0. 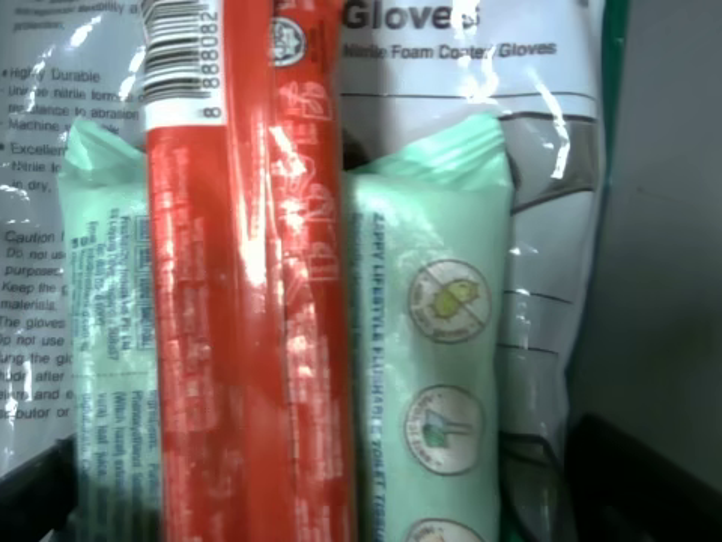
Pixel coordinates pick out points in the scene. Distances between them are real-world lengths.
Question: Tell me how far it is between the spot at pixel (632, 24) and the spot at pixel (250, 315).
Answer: Roughly 9.4 cm in a straight line.

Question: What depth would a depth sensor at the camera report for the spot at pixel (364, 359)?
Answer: Close to 7.3 cm.

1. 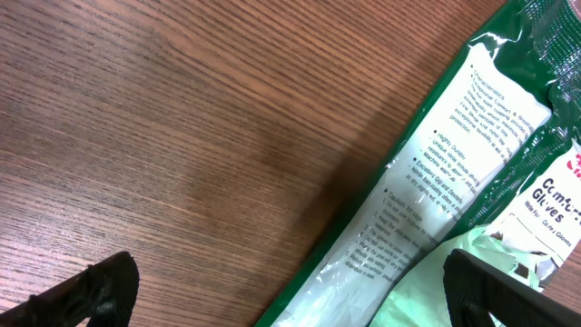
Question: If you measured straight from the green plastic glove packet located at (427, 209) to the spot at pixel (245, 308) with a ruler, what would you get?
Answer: My estimate is 10.4 cm.

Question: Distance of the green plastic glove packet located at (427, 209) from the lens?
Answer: Approximately 15.0 cm.

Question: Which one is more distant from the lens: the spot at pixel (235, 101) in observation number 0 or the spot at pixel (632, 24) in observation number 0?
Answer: The spot at pixel (632, 24) in observation number 0, it's more distant.

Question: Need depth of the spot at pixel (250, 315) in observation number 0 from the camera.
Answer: Estimated at 6.9 cm.

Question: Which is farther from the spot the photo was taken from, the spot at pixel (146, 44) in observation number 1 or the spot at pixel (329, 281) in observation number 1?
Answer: The spot at pixel (329, 281) in observation number 1 is farther.

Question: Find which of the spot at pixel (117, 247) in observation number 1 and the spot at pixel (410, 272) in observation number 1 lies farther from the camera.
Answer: That's the spot at pixel (410, 272) in observation number 1.

